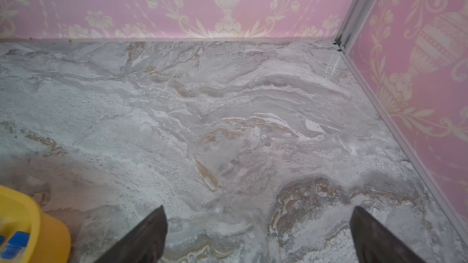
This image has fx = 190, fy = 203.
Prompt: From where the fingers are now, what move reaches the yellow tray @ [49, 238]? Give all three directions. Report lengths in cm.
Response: Move 18.7 cm to the left, 8.3 cm down and 3.9 cm forward.

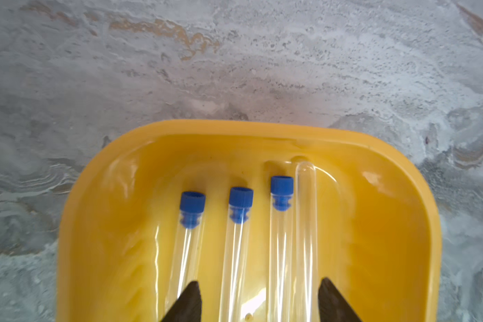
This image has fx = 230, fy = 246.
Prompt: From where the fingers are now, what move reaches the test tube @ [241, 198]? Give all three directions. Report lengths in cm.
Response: Move 1.2 cm to the left, 0.2 cm up and 5.8 cm forward.

